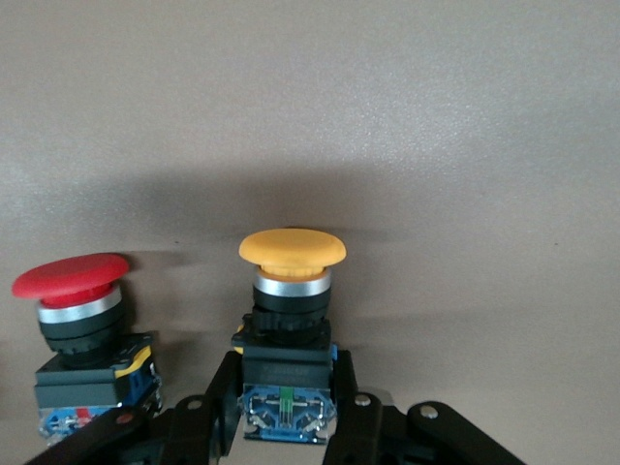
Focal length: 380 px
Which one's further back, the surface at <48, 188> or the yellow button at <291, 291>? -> The surface at <48, 188> is further away.
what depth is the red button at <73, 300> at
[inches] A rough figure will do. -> 6 inches, roughly.
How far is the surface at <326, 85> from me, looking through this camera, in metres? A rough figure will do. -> Maybe 0.15 metres.
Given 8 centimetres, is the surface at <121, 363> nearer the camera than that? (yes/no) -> No.
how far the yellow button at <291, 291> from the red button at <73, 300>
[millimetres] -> Approximately 84 millimetres.
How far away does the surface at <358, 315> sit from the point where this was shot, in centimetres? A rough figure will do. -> The depth is 16 centimetres.
